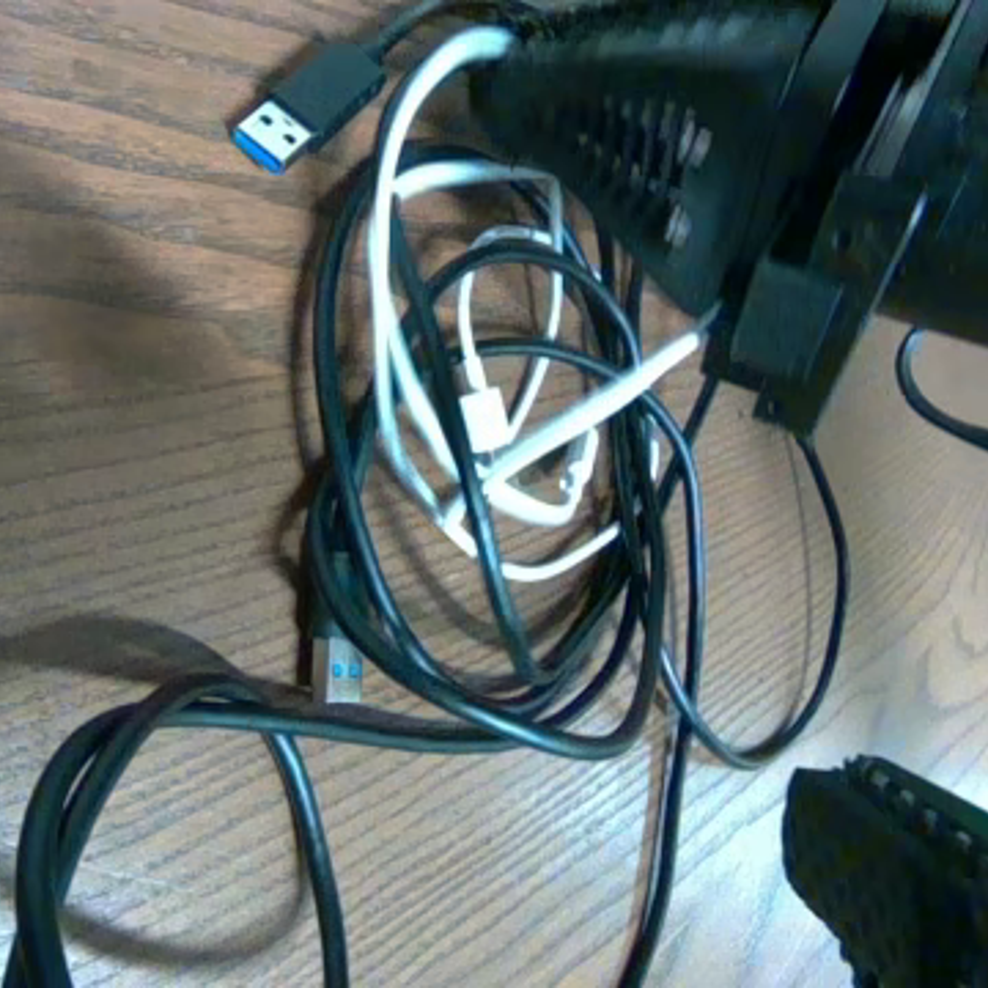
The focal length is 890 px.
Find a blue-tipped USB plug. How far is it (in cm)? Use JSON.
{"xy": [333, 86], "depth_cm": 19.4}
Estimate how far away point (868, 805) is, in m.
0.09
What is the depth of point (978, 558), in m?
0.55
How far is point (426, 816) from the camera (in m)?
0.20
